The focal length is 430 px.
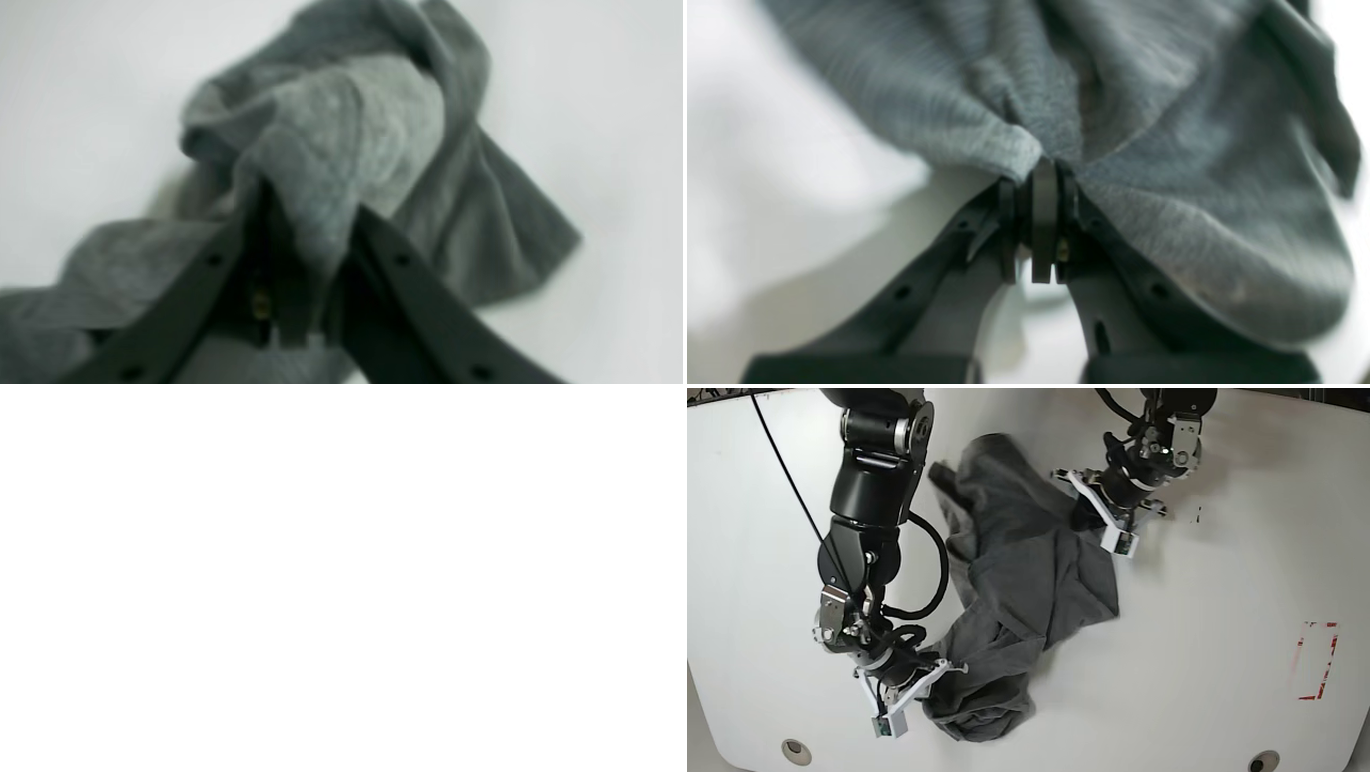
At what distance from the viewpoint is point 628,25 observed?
26.2 centimetres

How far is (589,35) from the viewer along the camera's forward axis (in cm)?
26.5

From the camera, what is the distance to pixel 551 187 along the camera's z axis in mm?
240

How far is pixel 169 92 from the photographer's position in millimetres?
320

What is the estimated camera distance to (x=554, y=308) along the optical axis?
0.222 metres

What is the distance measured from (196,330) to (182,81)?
29.1 centimetres

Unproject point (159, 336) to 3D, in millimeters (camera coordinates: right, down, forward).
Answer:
(-28, 22, 62)

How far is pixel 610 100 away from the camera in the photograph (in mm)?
250

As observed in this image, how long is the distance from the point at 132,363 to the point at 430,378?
0.139ft

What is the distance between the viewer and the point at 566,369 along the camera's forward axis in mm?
214

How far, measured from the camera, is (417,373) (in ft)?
0.216

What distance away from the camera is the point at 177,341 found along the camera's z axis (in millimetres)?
61

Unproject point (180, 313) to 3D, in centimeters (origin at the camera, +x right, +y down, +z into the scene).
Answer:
(-2.7, 2.0, 6.8)

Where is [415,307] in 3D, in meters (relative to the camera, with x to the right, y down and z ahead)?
(0.012, 0.019, 0.071)
